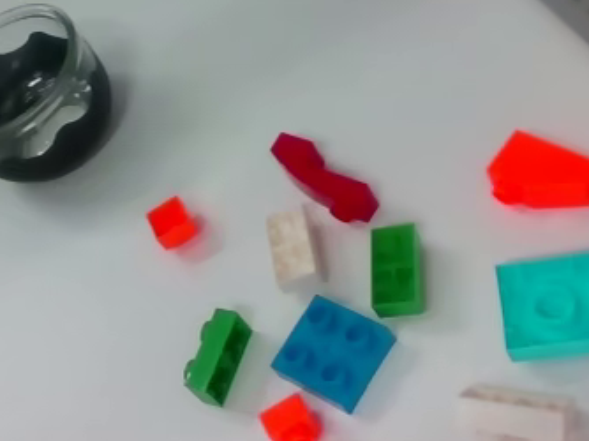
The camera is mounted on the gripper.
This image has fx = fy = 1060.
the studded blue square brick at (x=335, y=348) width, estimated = 30 mm
